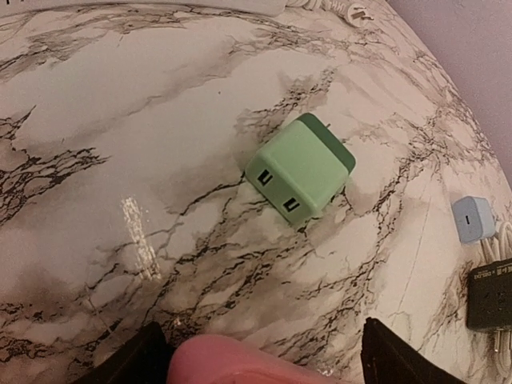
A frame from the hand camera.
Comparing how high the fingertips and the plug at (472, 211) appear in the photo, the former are lower.
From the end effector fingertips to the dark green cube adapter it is 7.4 centimetres.
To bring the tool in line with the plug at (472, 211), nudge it right.
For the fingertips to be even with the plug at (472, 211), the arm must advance 11.0 centimetres.
